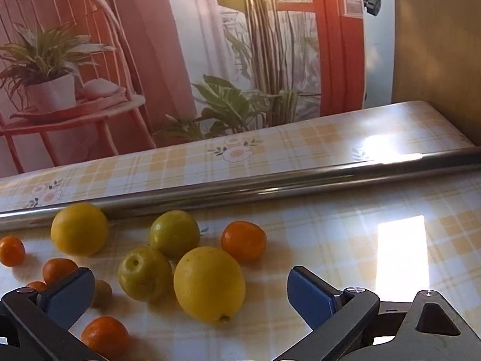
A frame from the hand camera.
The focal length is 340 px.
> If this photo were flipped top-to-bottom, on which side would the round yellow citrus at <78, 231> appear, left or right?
left
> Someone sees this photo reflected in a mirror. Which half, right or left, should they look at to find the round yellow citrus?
right
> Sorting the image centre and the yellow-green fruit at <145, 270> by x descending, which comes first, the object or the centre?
the centre
